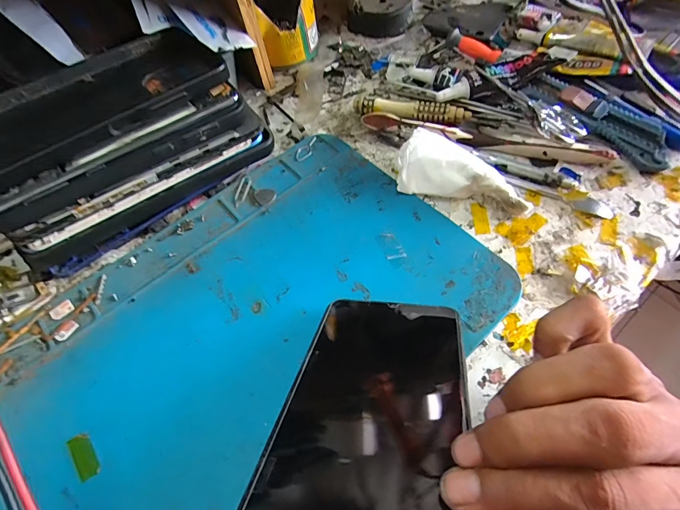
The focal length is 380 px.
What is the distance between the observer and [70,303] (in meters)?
0.252

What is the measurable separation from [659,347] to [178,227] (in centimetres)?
134.3

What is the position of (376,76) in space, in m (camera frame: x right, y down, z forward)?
(0.035, -0.161, 0.345)

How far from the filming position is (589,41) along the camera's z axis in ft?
1.013

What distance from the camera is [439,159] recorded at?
25.6 centimetres

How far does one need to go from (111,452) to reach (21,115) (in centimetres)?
20.7

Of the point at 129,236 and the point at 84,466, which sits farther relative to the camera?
the point at 129,236

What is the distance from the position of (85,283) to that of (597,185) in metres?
0.353

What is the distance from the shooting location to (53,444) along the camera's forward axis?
20.8 centimetres

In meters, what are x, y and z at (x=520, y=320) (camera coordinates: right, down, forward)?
(0.105, 0.038, 0.215)

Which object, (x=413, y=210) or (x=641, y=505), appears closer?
(x=641, y=505)

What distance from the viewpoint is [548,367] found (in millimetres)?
118

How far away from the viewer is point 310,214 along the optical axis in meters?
0.268

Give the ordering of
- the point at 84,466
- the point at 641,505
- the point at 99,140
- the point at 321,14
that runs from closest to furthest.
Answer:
the point at 641,505, the point at 84,466, the point at 99,140, the point at 321,14

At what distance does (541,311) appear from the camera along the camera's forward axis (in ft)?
0.710

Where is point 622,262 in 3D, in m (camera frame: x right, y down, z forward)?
(0.174, 0.005, 0.224)

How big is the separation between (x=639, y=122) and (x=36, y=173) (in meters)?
0.392

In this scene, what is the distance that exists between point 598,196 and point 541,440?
0.701 feet

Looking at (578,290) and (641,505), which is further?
(578,290)

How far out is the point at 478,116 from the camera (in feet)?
0.970

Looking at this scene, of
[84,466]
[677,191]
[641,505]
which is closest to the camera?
[641,505]

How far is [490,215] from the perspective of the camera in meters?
0.255

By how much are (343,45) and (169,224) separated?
23.9 centimetres
